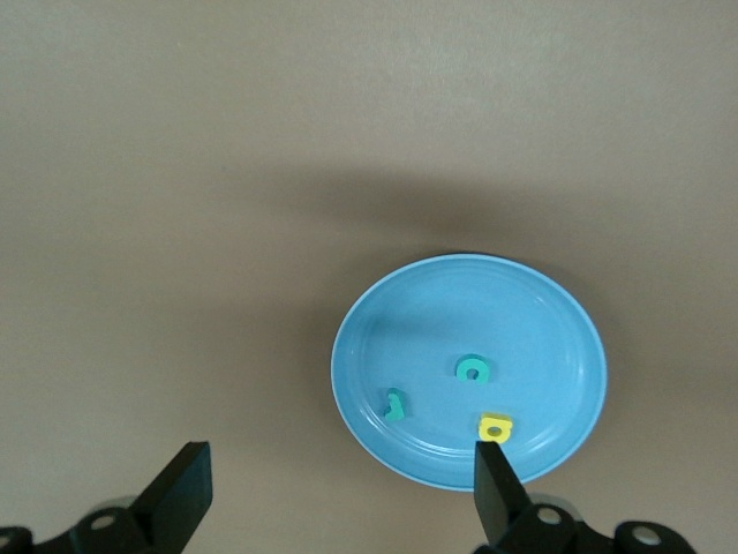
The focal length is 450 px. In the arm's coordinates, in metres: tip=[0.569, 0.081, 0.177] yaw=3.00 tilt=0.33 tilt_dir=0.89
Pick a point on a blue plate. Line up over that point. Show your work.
Blue plate: pixel (542, 336)
Spot straight below the gripper: (398, 282)
Error right in the picture: about 0.106 m
Error up in the picture: about -0.041 m
Picture right, in the arm's axes = (cos(yaw), sin(yaw)) = (cos(3.00), sin(3.00)) = (-0.990, 0.141)
Picture up, in the arm's axes = (-sin(yaw), cos(yaw)) = (-0.141, -0.990)
Move = error right * picture right + error up * picture up = 0.106 * (-0.990, 0.141) + (-0.041) * (-0.141, -0.990) = (-0.099, 0.056) m
Target = tip + move = (0.569, 0.081) + (-0.099, 0.056) = (0.470, 0.137) m
Length of the move = sqrt((-0.099)^2 + 0.056^2) = 0.114 m
Lined up before moving (within 0.02 m)? 0.114 >= 0.02, so no
